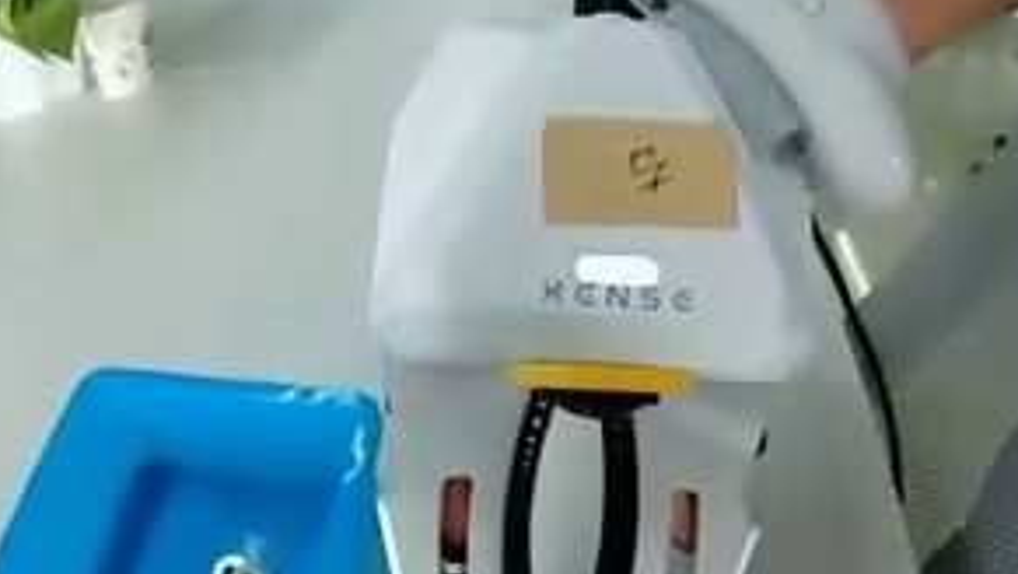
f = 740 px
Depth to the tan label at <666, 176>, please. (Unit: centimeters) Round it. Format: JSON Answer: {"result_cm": 9}
